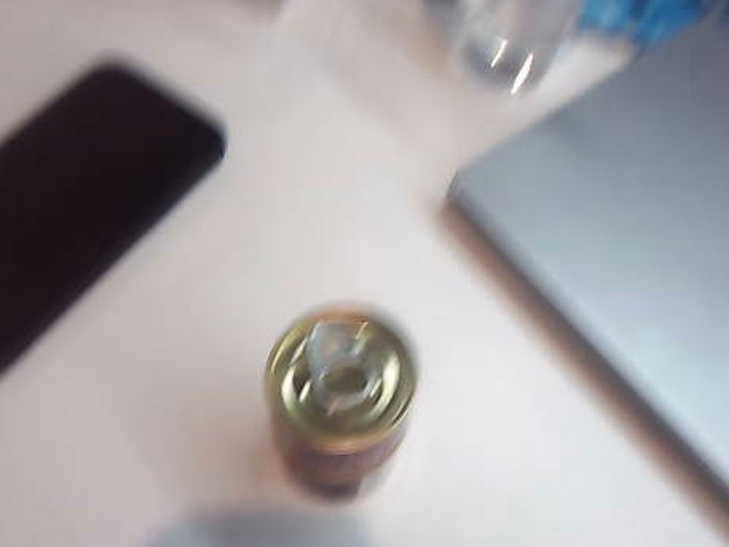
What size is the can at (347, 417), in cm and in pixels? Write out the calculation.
Physical size ≈ 7.1 cm
Edge pixels: (327, 308), (360, 481)
Size in pixels = √((360 - 327)² + (481 - 308)²) = 176 px
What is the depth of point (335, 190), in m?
0.378
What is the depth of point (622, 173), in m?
0.389
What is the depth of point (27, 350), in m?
0.312
